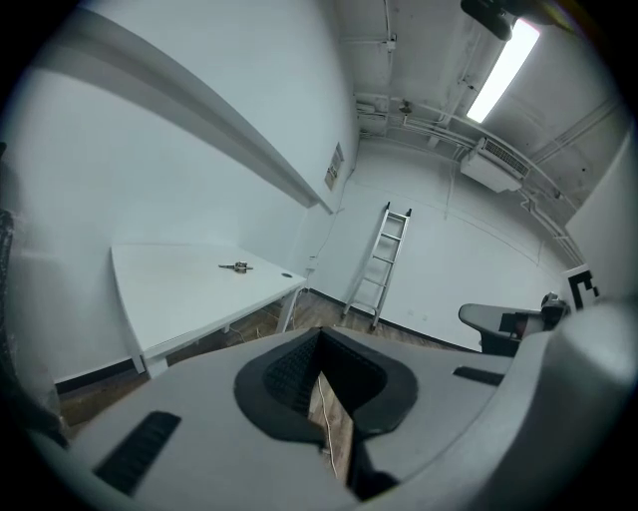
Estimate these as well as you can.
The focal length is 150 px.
The camera sees the point at (340, 235) at a depth of 2.57m.
Relative to the camera, the point at (248, 256) sits at a depth of 0.95m.
Between the point at (251, 133) and the point at (446, 275), the object deeper in the scene is the point at (446, 275).
The camera depth at the point at (373, 164) is 2.40m.
